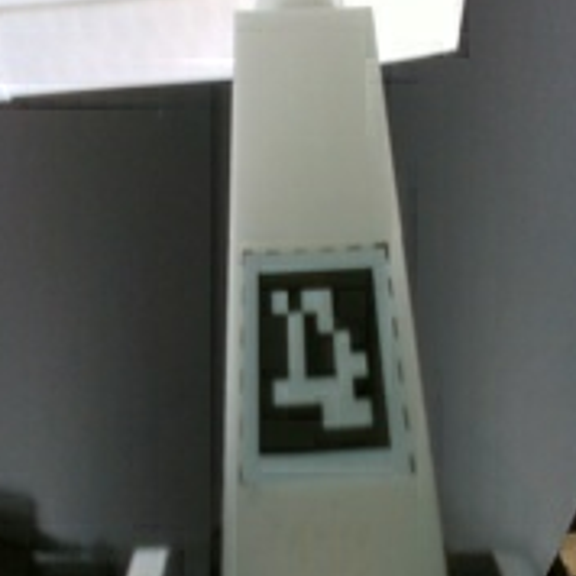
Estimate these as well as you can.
The nearer to the camera, of point (30, 169) and point (561, 412), is point (30, 169).
The estimated depth of point (435, 376) from the camera is 13 inches.
Between point (160, 393) and point (441, 283), the one that lies farther from the camera is point (160, 393).
Measured from the camera, point (131, 221) is 11 inches away.
The 3D distance between point (160, 393) and point (30, 169) comes to 5 inches.
In this image, the depth of point (435, 370) is roughly 13 inches.
